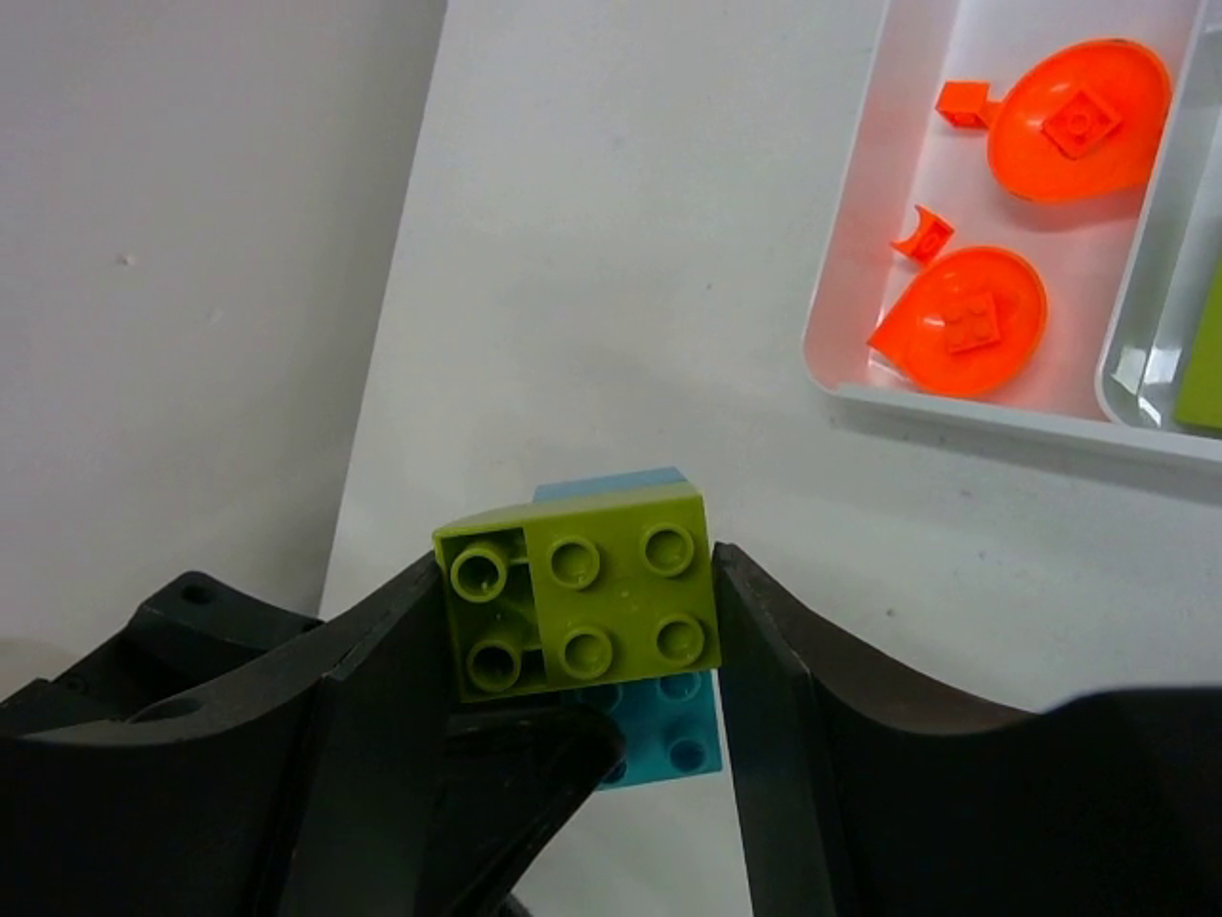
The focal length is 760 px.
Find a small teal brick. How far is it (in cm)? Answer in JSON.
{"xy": [663, 717], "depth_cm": 14.8}
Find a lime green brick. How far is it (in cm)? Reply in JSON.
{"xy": [579, 591], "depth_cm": 12.9}
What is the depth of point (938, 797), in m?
0.05
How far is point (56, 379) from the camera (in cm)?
52.6
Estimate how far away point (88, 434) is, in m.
0.55
